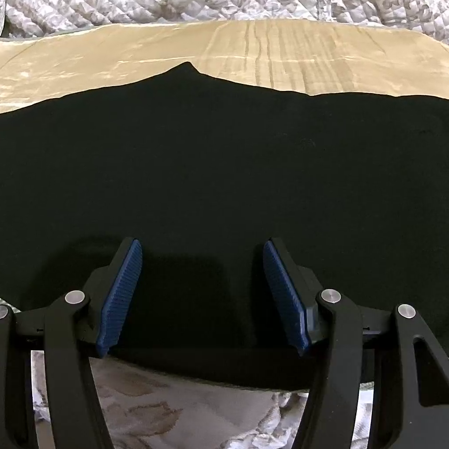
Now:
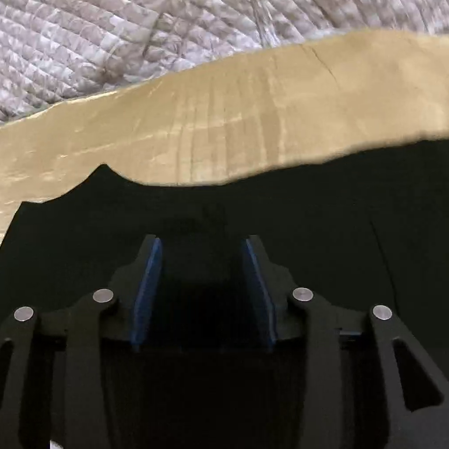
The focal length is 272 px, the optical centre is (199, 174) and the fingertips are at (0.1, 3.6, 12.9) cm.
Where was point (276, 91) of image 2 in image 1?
[342, 50]
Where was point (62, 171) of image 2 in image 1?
[122, 73]
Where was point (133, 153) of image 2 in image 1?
[209, 66]
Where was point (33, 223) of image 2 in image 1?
[97, 102]
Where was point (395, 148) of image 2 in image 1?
[447, 100]
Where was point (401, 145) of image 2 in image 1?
out of view
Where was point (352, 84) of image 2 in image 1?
[402, 64]
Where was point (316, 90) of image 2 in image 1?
[374, 59]
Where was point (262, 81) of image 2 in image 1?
[328, 41]
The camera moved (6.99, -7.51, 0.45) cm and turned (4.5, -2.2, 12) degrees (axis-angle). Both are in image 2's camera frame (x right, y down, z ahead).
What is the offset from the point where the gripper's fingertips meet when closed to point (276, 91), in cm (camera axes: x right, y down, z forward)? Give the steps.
Match in image 1: (342, 50)
Lens distortion: too large to triangulate
Estimated depth ≈ 28.1 cm
Right of the camera ≈ 8.4 cm
Down from the camera ≈ -9.1 cm
Offset = (right, down, depth) - fingertips = (8.4, -9.1, 28.1) - (0.1, 3.6, 12.9) = (8.3, -12.7, 15.2) cm
Would the fingertips close on that exact spot? no
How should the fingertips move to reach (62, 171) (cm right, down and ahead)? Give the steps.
Match in image 1: (122, 73)
Lens distortion: too large to triangulate
Estimated depth ≈ 30.6 cm
Right of the camera ≈ -17.0 cm
Down from the camera ≈ -0.3 cm
Offset = (right, down, depth) - fingertips = (-17.0, -0.3, 30.6) - (0.1, 3.6, 12.9) = (-17.1, -3.9, 17.7) cm
Would the fingertips close on that exact spot? no
